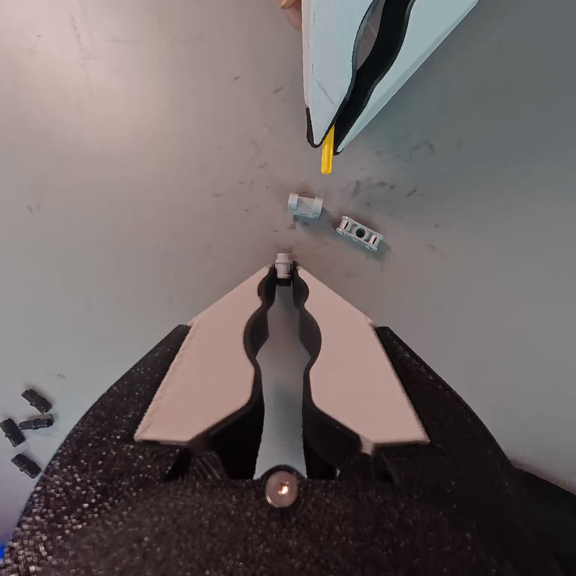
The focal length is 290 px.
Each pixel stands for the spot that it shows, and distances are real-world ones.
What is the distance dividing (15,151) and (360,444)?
0.214 meters

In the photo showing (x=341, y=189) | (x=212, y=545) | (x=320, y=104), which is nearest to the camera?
(x=212, y=545)

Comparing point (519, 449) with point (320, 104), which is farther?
point (519, 449)

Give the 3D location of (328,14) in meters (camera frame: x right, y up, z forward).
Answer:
(0.013, 0.086, 0.097)

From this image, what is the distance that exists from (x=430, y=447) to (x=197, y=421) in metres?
0.051

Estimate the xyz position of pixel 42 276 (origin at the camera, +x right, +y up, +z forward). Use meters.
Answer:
(-0.133, 0.006, 0.161)

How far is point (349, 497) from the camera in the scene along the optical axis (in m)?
0.049

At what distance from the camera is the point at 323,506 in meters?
0.048

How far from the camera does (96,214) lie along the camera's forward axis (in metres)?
0.159

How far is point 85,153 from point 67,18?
67 millimetres

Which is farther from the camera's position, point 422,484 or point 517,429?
point 517,429

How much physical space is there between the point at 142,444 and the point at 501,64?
8.59 inches

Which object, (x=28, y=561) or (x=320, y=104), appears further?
(x=320, y=104)

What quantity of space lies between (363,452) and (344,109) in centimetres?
12.6

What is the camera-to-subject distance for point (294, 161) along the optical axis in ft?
0.512

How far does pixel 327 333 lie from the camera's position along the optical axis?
0.306 feet

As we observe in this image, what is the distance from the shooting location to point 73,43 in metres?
0.157

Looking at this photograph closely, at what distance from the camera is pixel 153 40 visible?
0.511 feet

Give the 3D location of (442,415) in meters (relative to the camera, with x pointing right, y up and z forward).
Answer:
(0.036, -0.030, 0.068)

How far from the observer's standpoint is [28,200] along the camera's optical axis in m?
0.160

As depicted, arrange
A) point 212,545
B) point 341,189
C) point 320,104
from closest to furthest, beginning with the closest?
point 212,545, point 320,104, point 341,189

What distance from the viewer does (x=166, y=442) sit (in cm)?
6.2

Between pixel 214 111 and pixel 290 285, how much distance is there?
0.098 metres
